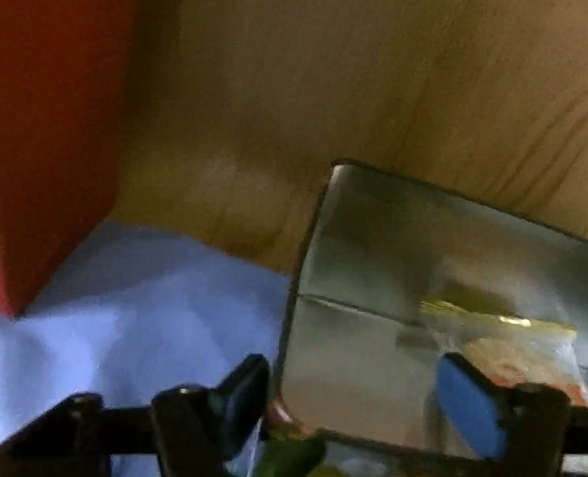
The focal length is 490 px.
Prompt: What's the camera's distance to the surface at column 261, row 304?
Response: Approx. 22.7 centimetres.

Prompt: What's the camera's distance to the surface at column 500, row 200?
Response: Approx. 25.4 centimetres.

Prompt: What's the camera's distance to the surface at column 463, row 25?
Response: Approx. 20.3 centimetres.

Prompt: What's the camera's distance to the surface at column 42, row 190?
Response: Approx. 19.4 centimetres.

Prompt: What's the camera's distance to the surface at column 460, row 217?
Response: Approx. 19.5 centimetres.

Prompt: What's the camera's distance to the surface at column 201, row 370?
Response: Approx. 19.2 centimetres.

